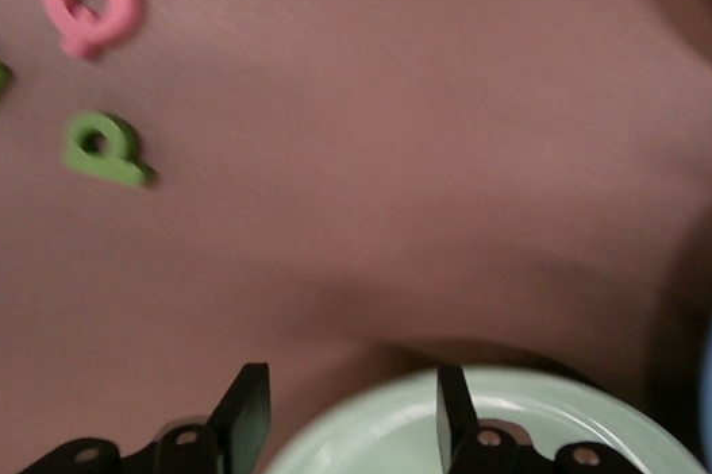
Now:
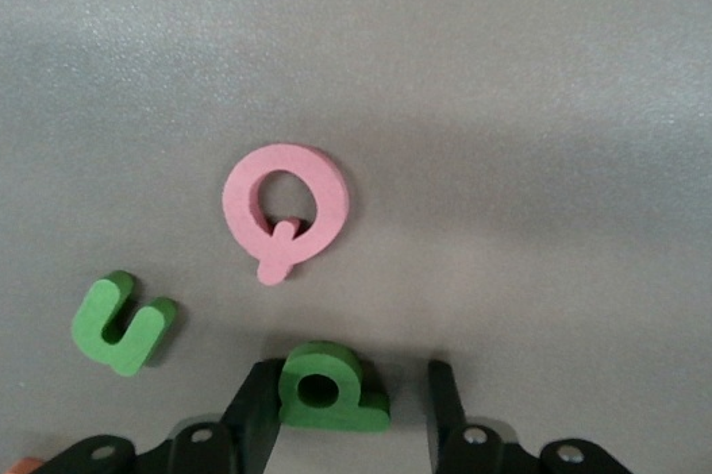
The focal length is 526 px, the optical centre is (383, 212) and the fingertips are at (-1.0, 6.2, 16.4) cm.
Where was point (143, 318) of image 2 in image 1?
out of view
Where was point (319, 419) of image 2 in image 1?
[94, 167]
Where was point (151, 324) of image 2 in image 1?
out of view
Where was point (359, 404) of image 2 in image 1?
[124, 160]
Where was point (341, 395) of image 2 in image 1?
[111, 149]
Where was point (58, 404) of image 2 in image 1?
out of view
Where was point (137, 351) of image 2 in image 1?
out of view
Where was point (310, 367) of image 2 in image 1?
[93, 125]
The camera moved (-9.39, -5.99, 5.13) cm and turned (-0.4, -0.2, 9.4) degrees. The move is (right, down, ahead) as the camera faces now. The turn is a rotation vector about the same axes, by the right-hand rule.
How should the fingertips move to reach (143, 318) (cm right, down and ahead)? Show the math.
Same point in image 1: out of view, so can't triangulate
Depth by eye: about 14.6 cm
Right of the camera = (x - centre x) * depth / focal length = (143 - 383) * 14.6 / 526 = -6.7 cm
Down from the camera = (y - centre y) * depth / focal length = (318 - 212) * 14.6 / 526 = 2.9 cm
From the fingertips = (right, down, depth) - fingertips = (-6.7, 2.9, 14.6) - (-1.0, 6.2, 16.4) = (-5.7, -3.3, -1.8) cm
Would closing now pinch that exact spot? no
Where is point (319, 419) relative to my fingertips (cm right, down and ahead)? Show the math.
Same point in image 1: (94, 167)
Lens distortion: small
With the camera's turn undone = (94, 167) rotated by (0.4, 0.2, -9.4) degrees = (93, 211)
Disparity in x = 93 - 319 = -226 px
Pixels from centre = 93 - 383 = -290 px
Depth = (focal length * move right - pixels from centre * move ahead) / disparity = (526 * (-9.39) - (-290) * 5.13) / (-226) = (-4939.14 - (-1487.7)) / (-226) = -3451.44 / (-226) = 15.3 cm
Right of the camera = (x - centre x) * depth / focal length = (319 - 383) * 15.3 / 526 = -1.9 cm
Down from the camera = (y - centre y) * depth / focal length = (419 - 212) * 15.3 / 526 = 6.0 cm
From the fingertips = (right, down, depth) - fingertips = (-1.9, 6.0, 15.3) - (-1.0, 6.2, 16.4) = (-0.9, -0.2, -1.1) cm
Would closing now pinch that exact spot? yes
